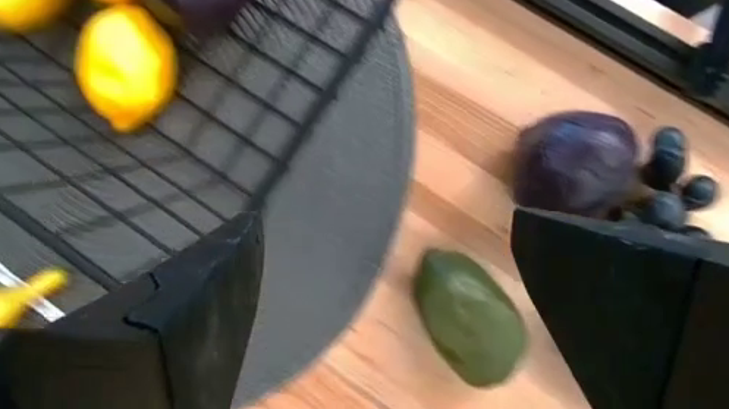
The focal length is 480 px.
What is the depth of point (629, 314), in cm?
7.0
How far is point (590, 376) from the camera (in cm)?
8.0
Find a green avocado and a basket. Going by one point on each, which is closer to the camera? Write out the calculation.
Green avocado: at (470, 314), depth ≈ 23.4 cm
Basket: at (307, 74), depth ≈ 29.6 cm
Depths: 23.4 < 29.6
Closer to the camera: green avocado
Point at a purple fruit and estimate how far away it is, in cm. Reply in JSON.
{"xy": [577, 161], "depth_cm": 22.6}
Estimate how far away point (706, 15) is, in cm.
27.1
